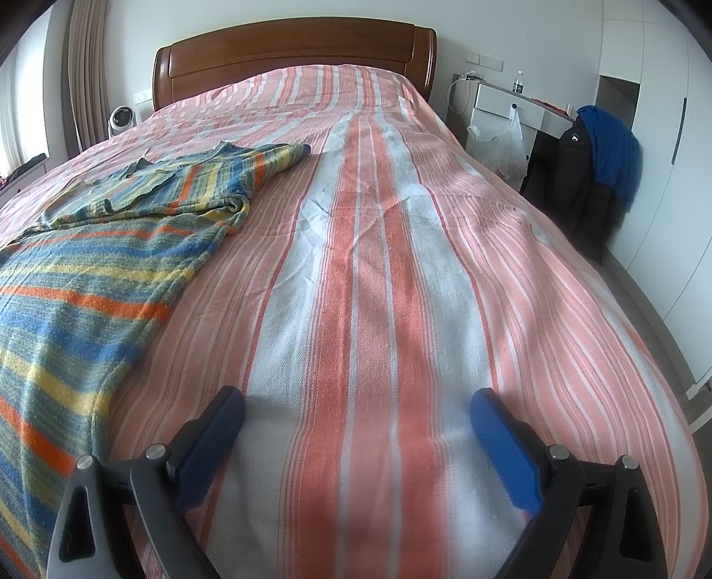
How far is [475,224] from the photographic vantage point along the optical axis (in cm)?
21.3

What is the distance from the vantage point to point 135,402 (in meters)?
0.09

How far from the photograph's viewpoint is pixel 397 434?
96 mm

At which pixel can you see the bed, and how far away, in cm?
[399,269], 16.7 cm

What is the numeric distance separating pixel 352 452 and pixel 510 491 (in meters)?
0.06

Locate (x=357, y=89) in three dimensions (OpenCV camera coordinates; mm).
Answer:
(9, -1047, 1252)

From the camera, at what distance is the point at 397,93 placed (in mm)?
1278

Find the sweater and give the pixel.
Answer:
(70, 288)

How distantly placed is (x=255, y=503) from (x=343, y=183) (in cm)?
25.5

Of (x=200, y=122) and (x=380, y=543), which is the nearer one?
(x=380, y=543)

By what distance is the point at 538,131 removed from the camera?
4.489 ft

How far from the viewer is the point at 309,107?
949 mm

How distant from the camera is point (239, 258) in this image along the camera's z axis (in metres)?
0.17

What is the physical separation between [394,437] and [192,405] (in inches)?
3.14

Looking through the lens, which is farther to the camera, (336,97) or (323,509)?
(336,97)

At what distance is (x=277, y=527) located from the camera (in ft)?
0.21

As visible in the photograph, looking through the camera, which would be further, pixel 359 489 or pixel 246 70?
pixel 246 70

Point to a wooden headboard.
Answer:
(296, 49)

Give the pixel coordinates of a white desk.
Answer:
(507, 100)

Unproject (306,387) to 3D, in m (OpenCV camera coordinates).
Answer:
(-0.019, 0.038, 0.107)

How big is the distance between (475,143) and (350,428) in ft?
5.59
